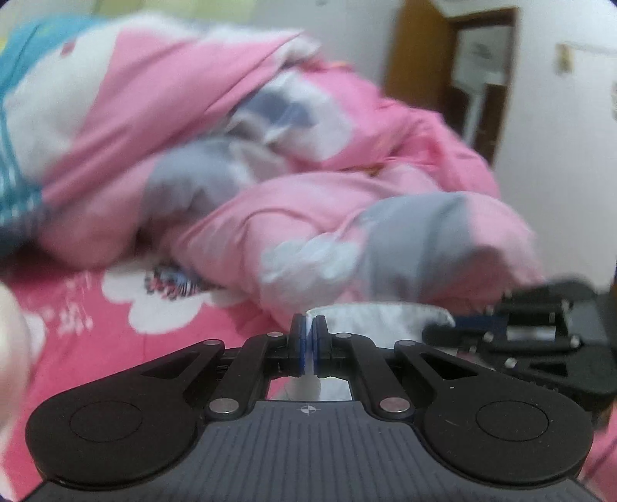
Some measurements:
How far are the big pink quilt located at (301, 216) and the bright pink sheet located at (77, 348) from each other? A rough figure will do. -> 27cm
farther from camera: the big pink quilt located at (301, 216) or the surface at (523, 359)? -> The big pink quilt located at (301, 216)
quick q: the surface at (150, 256) farther from cam than the bright pink sheet located at (77, 348)? -> Yes
